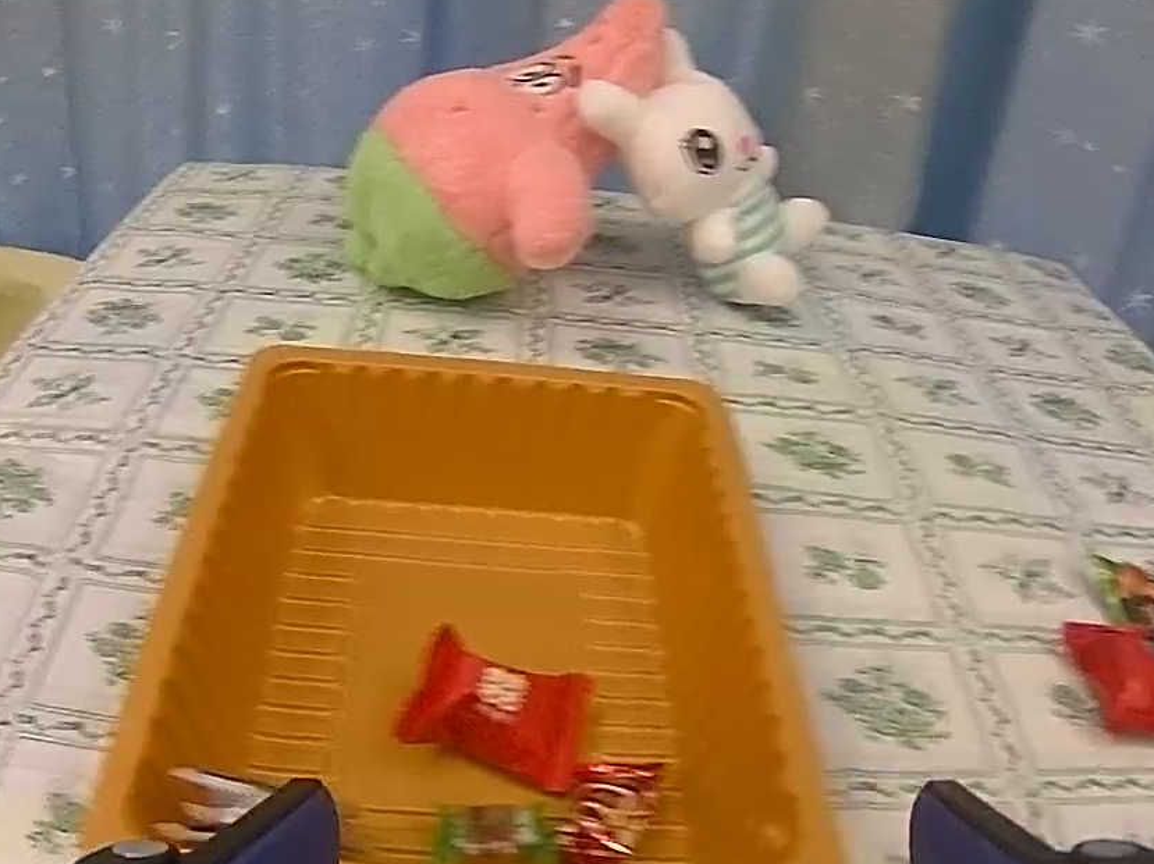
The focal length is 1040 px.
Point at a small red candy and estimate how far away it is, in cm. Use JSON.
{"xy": [1137, 694], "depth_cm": 41.6}
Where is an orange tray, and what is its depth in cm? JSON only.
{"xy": [572, 519], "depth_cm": 48.9}
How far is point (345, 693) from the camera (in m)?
0.389
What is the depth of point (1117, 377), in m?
0.709
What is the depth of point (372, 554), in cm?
45.2
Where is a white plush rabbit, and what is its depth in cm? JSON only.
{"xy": [696, 155], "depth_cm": 61.7}
